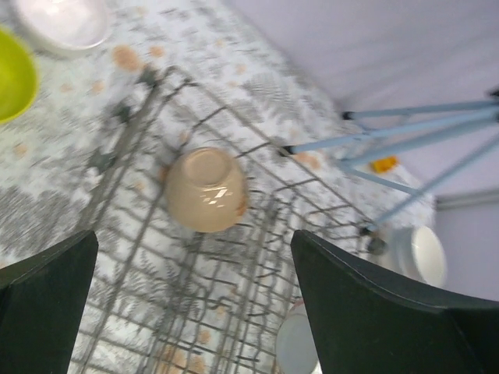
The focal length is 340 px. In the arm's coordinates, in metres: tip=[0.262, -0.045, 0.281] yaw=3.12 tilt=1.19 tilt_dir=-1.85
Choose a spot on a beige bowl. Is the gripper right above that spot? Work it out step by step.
Beige bowl: pixel (205, 181)
Spot straight below the gripper: (66, 255)
Error right in the picture ≈ 0.128 m
Error up in the picture ≈ 0.087 m
Picture right, in the arm's axes = (cos(yaw), sin(yaw)) = (cos(3.12), sin(3.12)) = (-1.000, 0.022)
Picture up, in the arm's axes = (-sin(yaw), cos(yaw)) = (-0.022, -1.000)
Move = error right · picture right + error up · picture up = 0.128 · (-1.000, 0.022) + 0.087 · (-0.022, -1.000) = (-0.130, -0.084) m
Target = tip + move = (0.262, -0.045) + (-0.130, -0.084) = (0.132, -0.129) m
Length of the move = √((-0.130)² + (-0.084)²) = 0.155 m
Lined up (within 0.02 m)? 0.155 ≥ 0.02, so no
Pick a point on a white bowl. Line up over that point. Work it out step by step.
White bowl: pixel (65, 23)
Spot straight below the gripper: (66, 255)
Error right in the picture ≈ -0.032 m
Error up in the picture ≈ 0.290 m
Picture right, in the arm's axes = (cos(yaw), sin(yaw)) = (cos(3.12), sin(3.12)) = (-1.000, 0.022)
Picture up, in the arm's axes = (-sin(yaw), cos(yaw)) = (-0.022, -1.000)
Move = error right · picture right + error up · picture up = -0.032 · (-1.000, 0.022) + 0.290 · (-0.022, -1.000) = (0.026, -0.291) m
Target = tip + move = (0.262, -0.045) + (0.026, -0.291) = (0.288, -0.336) m
Length of the move = √(0.026² + (-0.291)²) = 0.292 m
Already lined up (within 0.02 m)? 0.292 ≥ 0.02, so no
